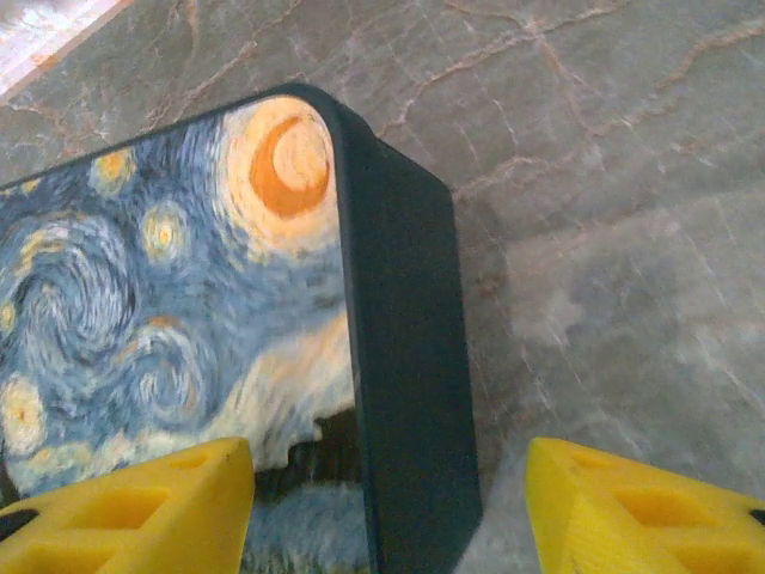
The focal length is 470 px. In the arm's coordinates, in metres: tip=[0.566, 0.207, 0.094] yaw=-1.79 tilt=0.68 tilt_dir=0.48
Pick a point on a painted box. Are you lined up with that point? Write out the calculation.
Painted box: at (240, 272)
Where the gripper would land, going straight down: (389, 459)
Offset right in the picture ≈ -0.027 m
Offset up in the picture ≈ 0.038 m
Picture right, in the arm's axes = (cos(yaw), sin(yaw)) = (cos(-1.79), sin(-1.79)) = (-0.217, -0.976)
Picture up, in the arm's axes = (-sin(yaw), cos(yaw)) = (0.976, -0.217)
Move = offset right · picture right + offset up · picture up = -0.027 · (-0.217, -0.976) + 0.038 · (0.976, -0.217) = (0.043, 0.018) m
Goal = tip + move = (0.566, 0.207) + (0.043, 0.018) = (0.609, 0.225) m
Length of the move = √(0.043² + 0.018²) = 0.047 m
Lined up (within 0.02 m)? 0.047 ≥ 0.02, so no
